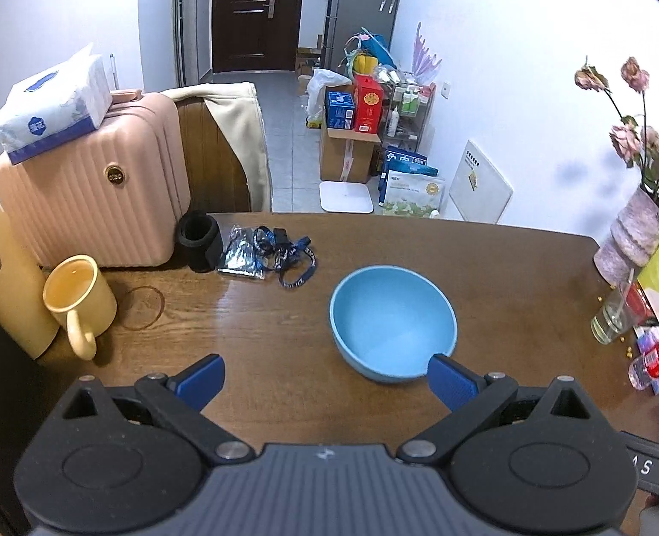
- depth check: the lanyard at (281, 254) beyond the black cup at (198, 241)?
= yes
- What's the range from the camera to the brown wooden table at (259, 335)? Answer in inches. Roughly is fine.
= 15
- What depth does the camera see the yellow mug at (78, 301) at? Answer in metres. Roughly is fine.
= 0.29
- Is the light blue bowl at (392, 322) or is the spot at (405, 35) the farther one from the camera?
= spot at (405, 35)
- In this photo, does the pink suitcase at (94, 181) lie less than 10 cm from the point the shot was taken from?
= no
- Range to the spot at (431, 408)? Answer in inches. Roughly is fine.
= 13
